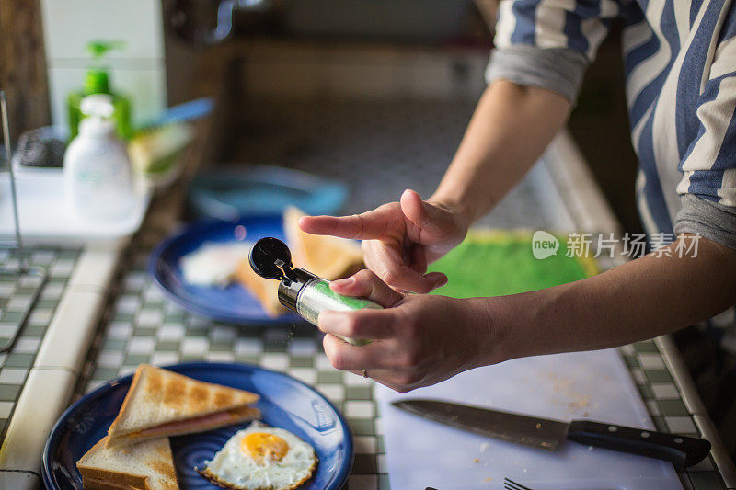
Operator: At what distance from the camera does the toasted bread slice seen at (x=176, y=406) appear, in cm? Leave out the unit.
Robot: 88.7
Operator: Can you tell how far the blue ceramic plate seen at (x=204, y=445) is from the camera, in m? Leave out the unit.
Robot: 0.885
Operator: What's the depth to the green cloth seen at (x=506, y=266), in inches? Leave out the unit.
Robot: 46.7
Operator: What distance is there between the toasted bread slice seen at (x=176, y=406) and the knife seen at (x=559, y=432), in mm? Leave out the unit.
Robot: 324
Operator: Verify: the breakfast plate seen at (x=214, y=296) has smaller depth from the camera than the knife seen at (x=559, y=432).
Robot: no
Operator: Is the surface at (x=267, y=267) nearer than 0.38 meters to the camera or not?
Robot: no
